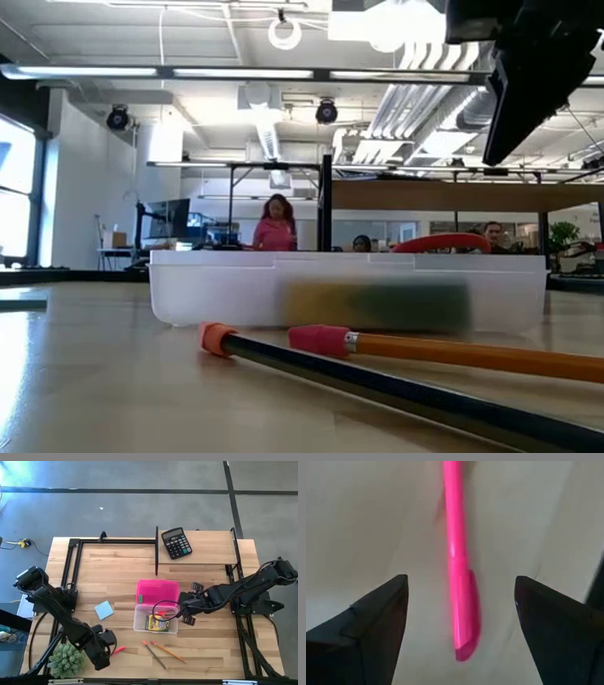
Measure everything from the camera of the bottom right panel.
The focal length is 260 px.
If I wanted my jaws lined up with the slim red-pink plastic pen seen at (455, 541), how far would I slide sideways? Answer in a sentence.
=> Seen from the wrist camera, the slim red-pink plastic pen seen at (455, 541) is offset from the fingertips by 0.003m to the left.
how far forward must the claw go to be level with the slim red-pink plastic pen seen at (455, 541)
Answer in a sentence.
=> The slim red-pink plastic pen seen at (455, 541) lies ahead of the gripper tips, along the gripper axis, by 0.040m.
